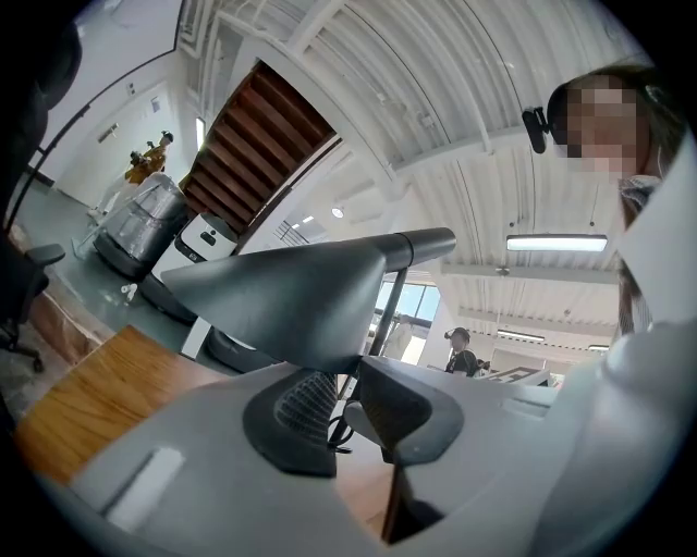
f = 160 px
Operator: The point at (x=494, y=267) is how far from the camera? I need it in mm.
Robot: ~2055 millimeters
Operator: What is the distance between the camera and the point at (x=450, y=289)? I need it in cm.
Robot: ~320.5 centimeters
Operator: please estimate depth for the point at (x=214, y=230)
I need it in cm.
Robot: ~132.0 centimeters
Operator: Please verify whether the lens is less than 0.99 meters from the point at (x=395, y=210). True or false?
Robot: false
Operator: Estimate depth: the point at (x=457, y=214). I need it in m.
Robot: ~1.801 meters
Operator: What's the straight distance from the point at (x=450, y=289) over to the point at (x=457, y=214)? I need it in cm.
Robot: ~194.5 centimeters
